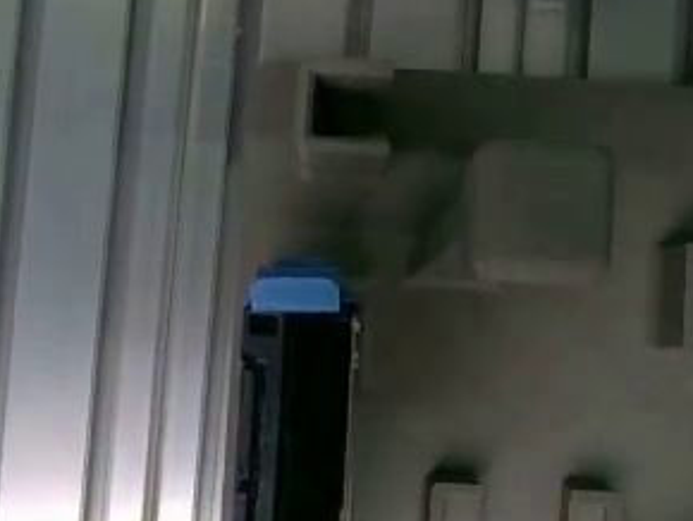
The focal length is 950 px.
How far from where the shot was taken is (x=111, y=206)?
13.33 inches

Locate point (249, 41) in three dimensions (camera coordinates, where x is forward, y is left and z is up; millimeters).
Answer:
(346, 35, 79)

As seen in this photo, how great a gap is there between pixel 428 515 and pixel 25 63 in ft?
0.709

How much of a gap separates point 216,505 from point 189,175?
119 mm

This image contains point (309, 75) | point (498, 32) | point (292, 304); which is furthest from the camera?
point (498, 32)

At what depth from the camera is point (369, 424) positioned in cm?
32.8

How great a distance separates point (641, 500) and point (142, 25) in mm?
245

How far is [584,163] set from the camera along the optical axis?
0.645ft

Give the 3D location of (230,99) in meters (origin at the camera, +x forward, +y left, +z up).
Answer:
(0.343, 0.042, 0.058)

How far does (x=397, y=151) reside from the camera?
33.8cm

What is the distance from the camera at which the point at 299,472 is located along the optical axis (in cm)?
17.9

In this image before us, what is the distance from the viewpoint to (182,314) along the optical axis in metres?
0.337

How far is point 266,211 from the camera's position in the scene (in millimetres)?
335

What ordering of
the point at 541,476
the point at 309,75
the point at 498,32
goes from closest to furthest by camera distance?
the point at 309,75, the point at 541,476, the point at 498,32

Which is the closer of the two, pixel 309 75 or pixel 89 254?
pixel 309 75

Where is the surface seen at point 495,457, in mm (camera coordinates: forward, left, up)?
(328, -52, -69)

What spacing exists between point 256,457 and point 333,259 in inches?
6.23

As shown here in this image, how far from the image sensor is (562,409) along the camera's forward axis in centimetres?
33.0

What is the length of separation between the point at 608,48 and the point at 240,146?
0.453 feet

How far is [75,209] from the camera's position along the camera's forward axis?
1.110 feet

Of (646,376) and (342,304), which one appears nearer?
(342,304)

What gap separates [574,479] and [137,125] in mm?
199

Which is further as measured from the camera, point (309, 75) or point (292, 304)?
point (309, 75)
